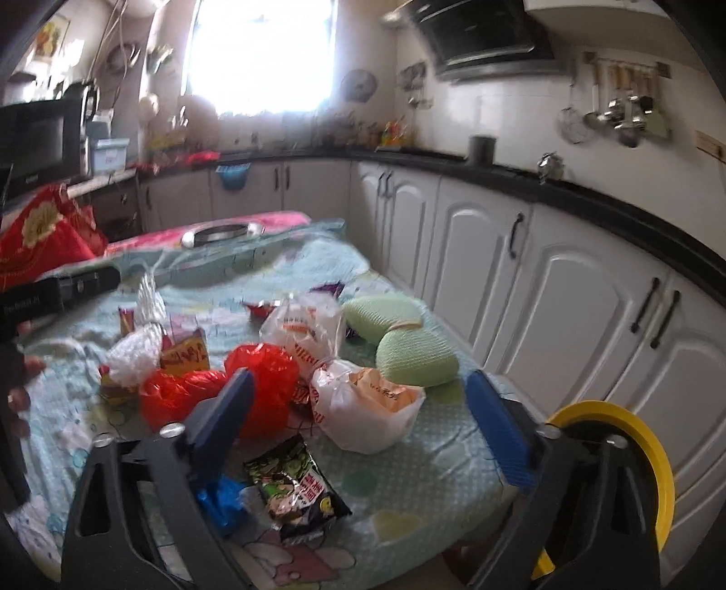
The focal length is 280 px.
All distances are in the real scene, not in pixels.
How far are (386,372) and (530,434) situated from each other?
0.533ft

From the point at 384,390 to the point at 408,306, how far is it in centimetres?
14.3

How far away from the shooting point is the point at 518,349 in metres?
0.703

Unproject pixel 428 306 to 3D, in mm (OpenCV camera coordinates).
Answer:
(275, 35, 1111)

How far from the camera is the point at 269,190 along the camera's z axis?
1.437 m

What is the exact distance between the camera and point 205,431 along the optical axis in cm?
7.0

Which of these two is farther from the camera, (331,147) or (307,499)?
(331,147)

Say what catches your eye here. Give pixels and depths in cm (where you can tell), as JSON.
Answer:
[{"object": "green-black snack wrapper", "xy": [295, 489], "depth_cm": 14.4}, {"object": "blue bag", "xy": [222, 503]}, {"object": "red plastic bag", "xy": [217, 390]}, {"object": "white plastic bag", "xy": [367, 404], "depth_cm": 15.9}, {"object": "yellow-rimmed bin", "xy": [635, 458]}]

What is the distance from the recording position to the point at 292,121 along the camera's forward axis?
1728mm

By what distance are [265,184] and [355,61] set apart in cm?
135.0

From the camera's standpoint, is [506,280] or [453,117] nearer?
[506,280]

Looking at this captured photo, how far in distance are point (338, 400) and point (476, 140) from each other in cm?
125.7

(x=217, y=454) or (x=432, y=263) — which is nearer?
(x=217, y=454)

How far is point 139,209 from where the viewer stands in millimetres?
1125

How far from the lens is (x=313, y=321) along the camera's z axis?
0.242 metres

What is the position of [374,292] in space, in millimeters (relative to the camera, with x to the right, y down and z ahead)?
(18, -7, 382)

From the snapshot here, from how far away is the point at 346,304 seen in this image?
0.992 ft

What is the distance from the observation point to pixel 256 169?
4.439 ft
